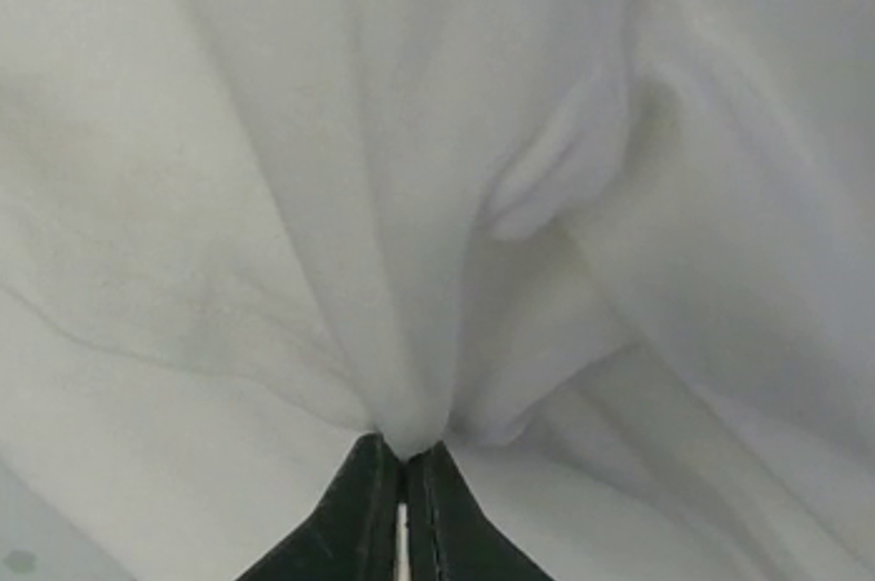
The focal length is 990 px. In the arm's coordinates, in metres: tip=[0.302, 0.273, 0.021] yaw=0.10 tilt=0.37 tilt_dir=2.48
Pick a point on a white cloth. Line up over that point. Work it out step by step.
White cloth: at (670, 113)
Spot straight below the gripper: (407, 446)
Gap right in the picture ≈ 0.031 m
Gap up in the picture ≈ 0.059 m
Picture right, in the arm's axes = (cos(yaw), sin(yaw)) = (cos(0.10), sin(0.10)) = (0.995, 0.100)
Picture up, in the arm's axes = (-sin(yaw), cos(yaw)) = (-0.100, 0.995)
Move = gap right · picture right + gap up · picture up = 0.031 · (0.995, 0.100) + 0.059 · (-0.100, 0.995) = (0.025, 0.062) m
Goal = tip + move = (0.302, 0.273) + (0.025, 0.062) = (0.327, 0.335) m
Distance to move = √(0.025² + 0.062²) = 0.067 m
Lined up already (within 0.02 m)? 0.067 ≥ 0.02, so no
